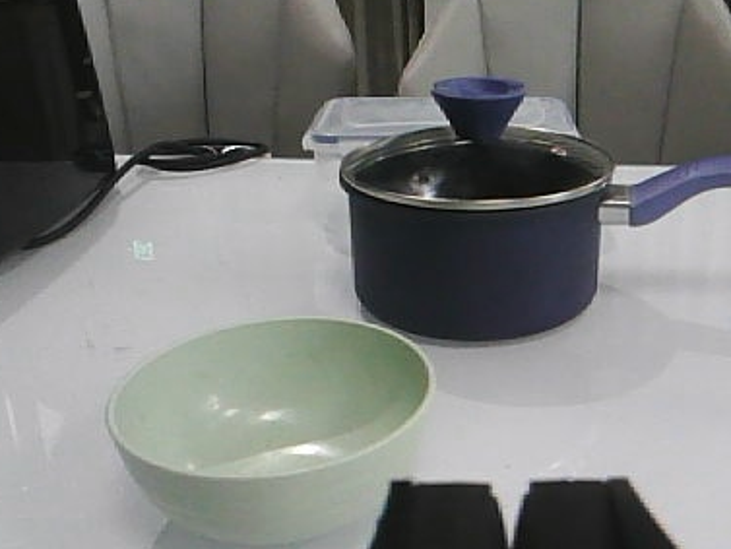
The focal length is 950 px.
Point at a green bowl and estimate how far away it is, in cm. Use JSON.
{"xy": [262, 431], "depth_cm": 50.4}
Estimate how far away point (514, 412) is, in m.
0.53
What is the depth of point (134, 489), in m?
0.46
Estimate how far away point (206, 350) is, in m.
0.49
